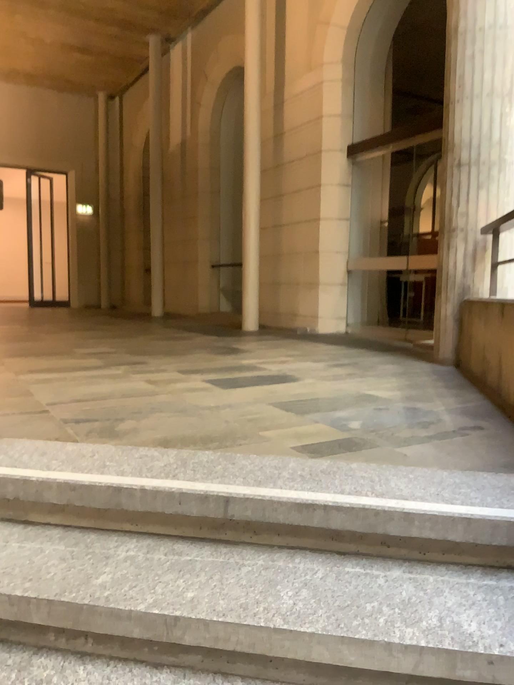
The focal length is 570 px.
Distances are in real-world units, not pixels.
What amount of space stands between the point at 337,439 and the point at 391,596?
2.63 feet

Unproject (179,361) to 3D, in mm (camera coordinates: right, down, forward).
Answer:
(-530, 182, 3967)

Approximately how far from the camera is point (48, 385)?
297 cm

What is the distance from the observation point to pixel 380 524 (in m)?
1.46

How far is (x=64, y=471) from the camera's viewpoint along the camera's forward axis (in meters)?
1.68

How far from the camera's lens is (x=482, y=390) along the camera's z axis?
3.02 metres

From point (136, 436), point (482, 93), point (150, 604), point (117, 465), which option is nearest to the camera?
point (150, 604)

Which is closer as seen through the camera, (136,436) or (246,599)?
(246,599)

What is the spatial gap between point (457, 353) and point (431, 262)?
932 mm

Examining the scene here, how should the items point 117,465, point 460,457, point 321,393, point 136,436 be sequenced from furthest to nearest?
point 321,393, point 136,436, point 460,457, point 117,465

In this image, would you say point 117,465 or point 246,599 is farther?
point 117,465

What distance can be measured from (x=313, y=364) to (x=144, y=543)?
2482 millimetres

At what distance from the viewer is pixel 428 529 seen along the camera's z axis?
144 centimetres

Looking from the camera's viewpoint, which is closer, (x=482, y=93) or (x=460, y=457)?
(x=460, y=457)

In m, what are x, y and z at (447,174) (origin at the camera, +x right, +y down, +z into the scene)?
(1.30, -1.10, 3.91)

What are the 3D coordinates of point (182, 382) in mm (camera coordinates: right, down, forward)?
(-408, 264, 3166)

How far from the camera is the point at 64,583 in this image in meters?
1.35

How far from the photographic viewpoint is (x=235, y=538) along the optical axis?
5.14 ft

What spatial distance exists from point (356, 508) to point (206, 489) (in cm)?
40

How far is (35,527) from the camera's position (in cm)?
166

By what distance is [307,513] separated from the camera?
4.90ft

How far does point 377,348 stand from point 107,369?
2.31 metres

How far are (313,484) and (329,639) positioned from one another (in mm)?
470
